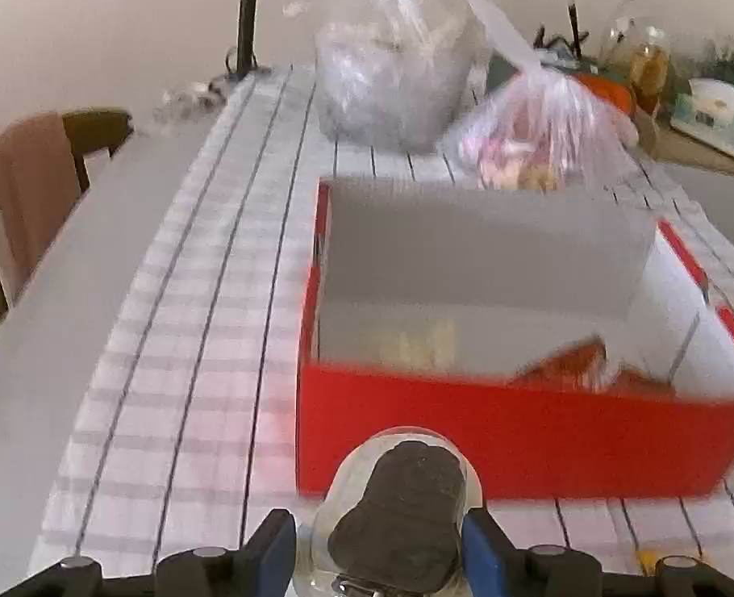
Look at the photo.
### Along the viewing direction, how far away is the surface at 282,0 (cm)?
96.3 cm

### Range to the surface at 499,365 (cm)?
43.3 cm

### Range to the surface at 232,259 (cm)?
51.6 cm

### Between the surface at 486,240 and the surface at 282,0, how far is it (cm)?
74.0 cm

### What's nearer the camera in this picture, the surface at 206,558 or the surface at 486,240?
the surface at 206,558

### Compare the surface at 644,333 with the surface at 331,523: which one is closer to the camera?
the surface at 331,523

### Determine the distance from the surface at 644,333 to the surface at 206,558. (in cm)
43.9 cm

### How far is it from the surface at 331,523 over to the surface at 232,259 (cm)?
39.9 cm

